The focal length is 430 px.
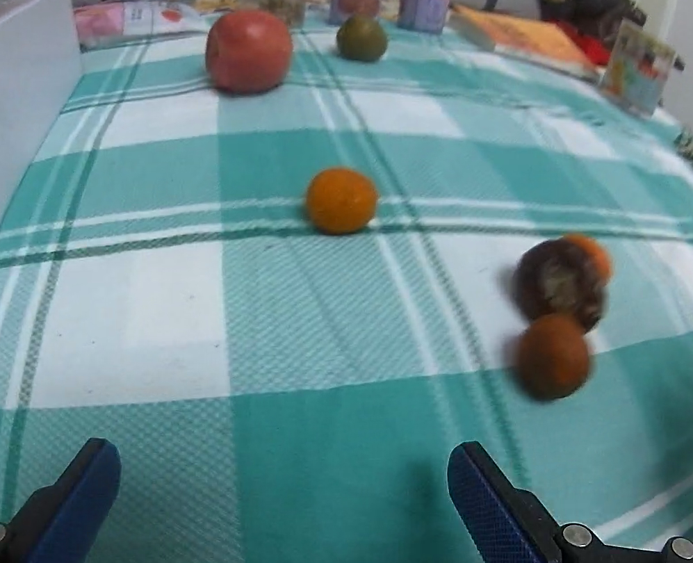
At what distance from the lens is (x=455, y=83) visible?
0.37m

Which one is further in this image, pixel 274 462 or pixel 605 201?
pixel 605 201

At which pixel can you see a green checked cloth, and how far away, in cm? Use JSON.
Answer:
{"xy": [288, 352], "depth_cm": 15.0}

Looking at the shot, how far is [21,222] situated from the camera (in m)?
0.18

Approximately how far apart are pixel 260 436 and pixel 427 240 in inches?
4.78

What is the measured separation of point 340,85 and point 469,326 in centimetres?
24.0

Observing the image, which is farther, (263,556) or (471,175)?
(471,175)

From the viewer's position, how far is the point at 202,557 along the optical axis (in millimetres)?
98

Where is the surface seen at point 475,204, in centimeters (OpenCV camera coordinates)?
(7.3, -4.4, 23.2)

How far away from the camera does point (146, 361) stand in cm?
13.8

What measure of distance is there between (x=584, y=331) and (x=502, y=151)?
0.17m

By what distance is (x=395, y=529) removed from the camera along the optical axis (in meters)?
0.11

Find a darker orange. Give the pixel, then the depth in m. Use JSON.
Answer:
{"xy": [552, 356], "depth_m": 0.140}

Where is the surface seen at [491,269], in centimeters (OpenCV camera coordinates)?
(6.9, -0.7, 19.7)

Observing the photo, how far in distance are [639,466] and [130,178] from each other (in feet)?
0.93

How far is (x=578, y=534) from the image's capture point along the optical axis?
0.224 feet

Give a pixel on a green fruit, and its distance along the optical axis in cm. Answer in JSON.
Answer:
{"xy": [362, 39], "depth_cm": 35.6}

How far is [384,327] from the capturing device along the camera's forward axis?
6.44 inches

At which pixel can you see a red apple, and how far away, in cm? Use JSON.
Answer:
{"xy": [249, 51], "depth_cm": 26.3}

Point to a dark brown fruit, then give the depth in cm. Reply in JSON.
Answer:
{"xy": [559, 289], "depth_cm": 16.7}

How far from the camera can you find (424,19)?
19.32 inches

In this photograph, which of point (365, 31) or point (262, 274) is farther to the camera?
point (365, 31)
